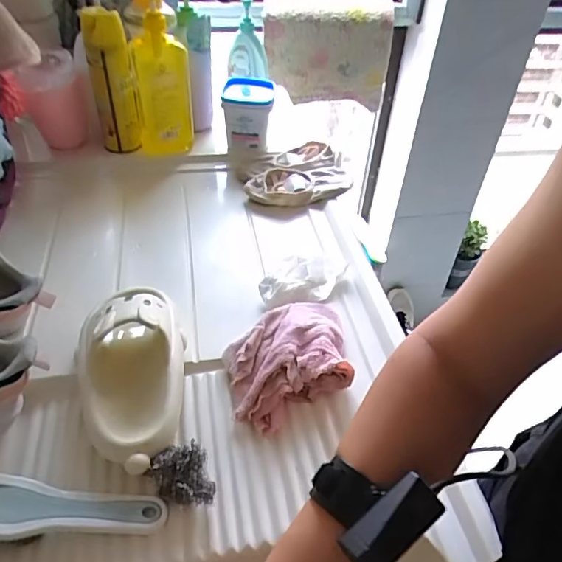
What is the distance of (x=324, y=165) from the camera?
0.84 meters

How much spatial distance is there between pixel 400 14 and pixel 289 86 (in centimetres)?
29.1

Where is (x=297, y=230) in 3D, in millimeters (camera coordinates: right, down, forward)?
(27, -83, 800)

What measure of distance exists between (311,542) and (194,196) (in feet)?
1.86

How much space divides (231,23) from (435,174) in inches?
25.27

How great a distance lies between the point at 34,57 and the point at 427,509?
1.673 ft

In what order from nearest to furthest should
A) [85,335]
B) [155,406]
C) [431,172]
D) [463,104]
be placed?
[155,406] < [85,335] < [463,104] < [431,172]

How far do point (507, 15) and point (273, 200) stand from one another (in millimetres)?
711

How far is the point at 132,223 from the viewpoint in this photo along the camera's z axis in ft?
2.44

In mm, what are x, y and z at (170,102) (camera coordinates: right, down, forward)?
(-178, -287, 789)

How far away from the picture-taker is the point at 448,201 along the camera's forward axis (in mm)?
1403

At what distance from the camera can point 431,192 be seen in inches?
53.19

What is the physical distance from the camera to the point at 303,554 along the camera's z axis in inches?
13.51

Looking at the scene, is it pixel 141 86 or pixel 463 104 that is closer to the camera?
pixel 141 86

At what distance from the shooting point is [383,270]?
150.6 cm

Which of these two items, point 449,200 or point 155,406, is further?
point 449,200

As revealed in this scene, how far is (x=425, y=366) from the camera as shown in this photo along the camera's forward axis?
1.217 feet

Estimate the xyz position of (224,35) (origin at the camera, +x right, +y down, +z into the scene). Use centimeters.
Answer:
(-12.6, -54.6, 109.1)

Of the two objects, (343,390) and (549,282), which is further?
(343,390)

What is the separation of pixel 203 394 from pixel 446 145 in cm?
98.1

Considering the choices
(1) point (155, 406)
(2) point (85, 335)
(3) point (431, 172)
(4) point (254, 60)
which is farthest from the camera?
(3) point (431, 172)

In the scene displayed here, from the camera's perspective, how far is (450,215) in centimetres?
144.2

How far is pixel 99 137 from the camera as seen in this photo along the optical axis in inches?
31.87
